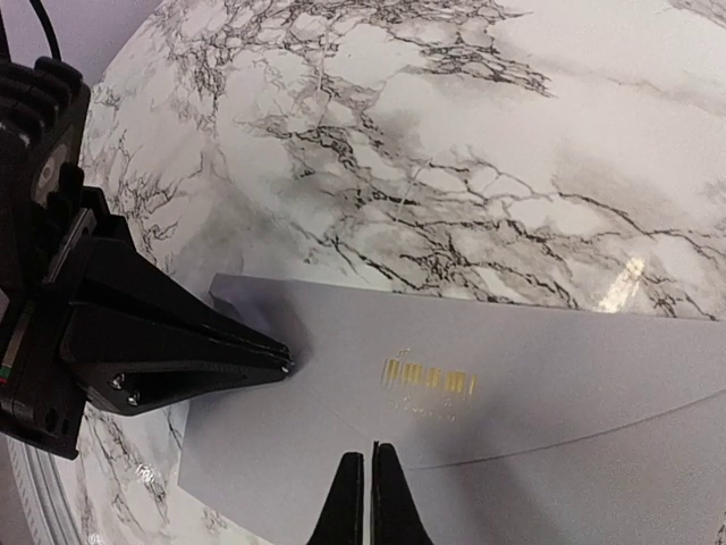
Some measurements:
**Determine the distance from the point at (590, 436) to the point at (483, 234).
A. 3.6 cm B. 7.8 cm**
B. 7.8 cm

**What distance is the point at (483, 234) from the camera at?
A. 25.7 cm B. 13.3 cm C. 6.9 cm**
B. 13.3 cm

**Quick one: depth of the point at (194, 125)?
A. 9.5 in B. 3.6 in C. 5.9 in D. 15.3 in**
A. 9.5 in

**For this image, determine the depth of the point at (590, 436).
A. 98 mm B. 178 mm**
A. 98 mm

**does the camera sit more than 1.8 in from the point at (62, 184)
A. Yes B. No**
A. Yes

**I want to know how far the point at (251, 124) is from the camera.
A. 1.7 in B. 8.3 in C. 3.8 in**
B. 8.3 in

